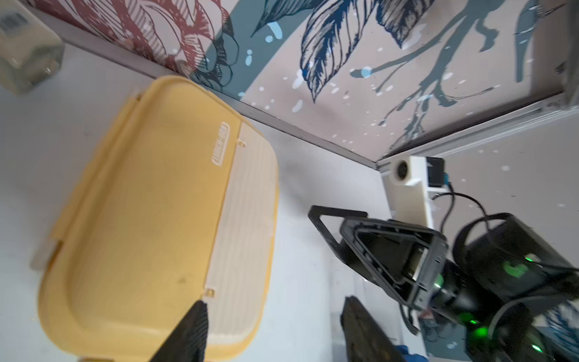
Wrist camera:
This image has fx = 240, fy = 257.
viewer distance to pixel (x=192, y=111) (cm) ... 19
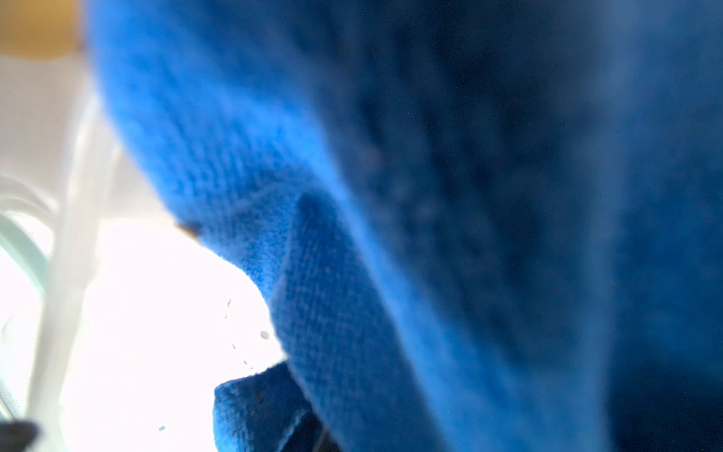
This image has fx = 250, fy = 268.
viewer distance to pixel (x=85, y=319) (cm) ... 13
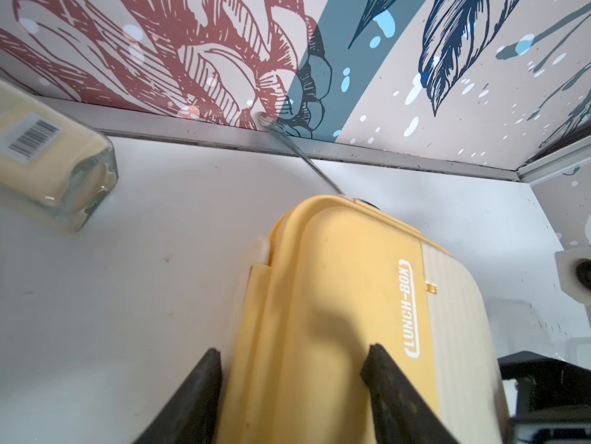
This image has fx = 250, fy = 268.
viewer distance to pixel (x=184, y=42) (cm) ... 18
